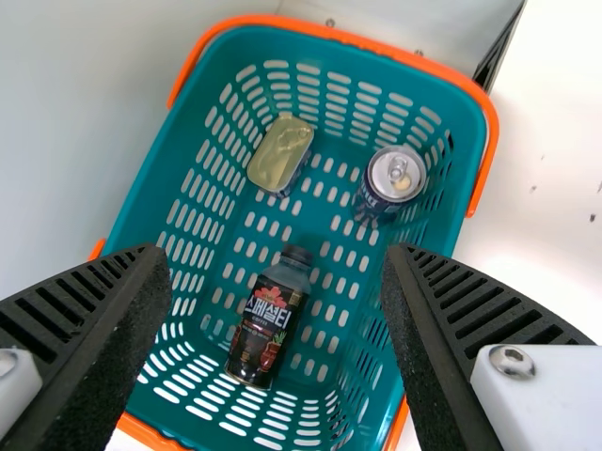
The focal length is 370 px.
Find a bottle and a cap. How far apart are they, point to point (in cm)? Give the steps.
Bottle: at (277, 301), depth ≈ 40.5 cm
Cap: at (292, 251), depth ≈ 42.8 cm
Offset across the image ≈ 5.5 cm
Depth offset = 42.8 - 40.5 = 2.3 cm
Straight-line distance = √(offset across the image² + depth offset²) = √(5.5² + 2.3²) = 6.0 cm
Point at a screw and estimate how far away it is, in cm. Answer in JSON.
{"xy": [511, 361], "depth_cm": 6.4}
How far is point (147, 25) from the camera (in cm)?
35.1
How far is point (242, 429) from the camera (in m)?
0.326
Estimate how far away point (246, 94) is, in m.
0.402
